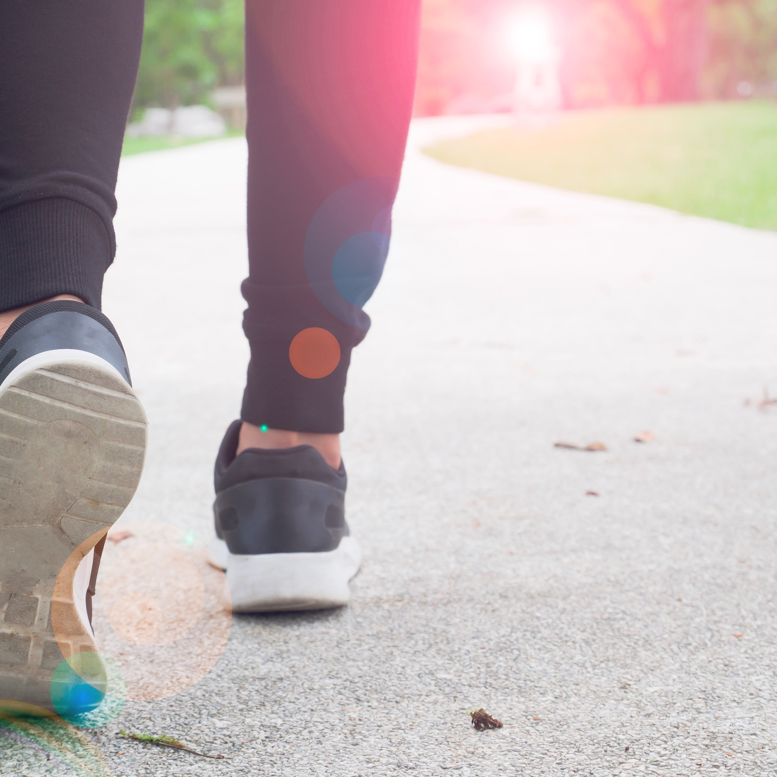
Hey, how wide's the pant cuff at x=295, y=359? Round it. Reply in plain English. The true width of the pant cuff at x=295, y=359 is 0.08 meters.
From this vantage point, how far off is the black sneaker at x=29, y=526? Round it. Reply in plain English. The black sneaker at x=29, y=526 lies at roughly 0.78 meters from the camera.
